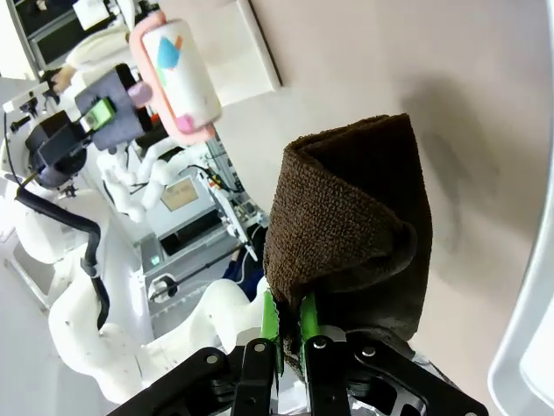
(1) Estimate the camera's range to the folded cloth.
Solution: 4.3 inches
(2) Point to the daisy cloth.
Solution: I can't tell, because I don't see any daisy cloth.
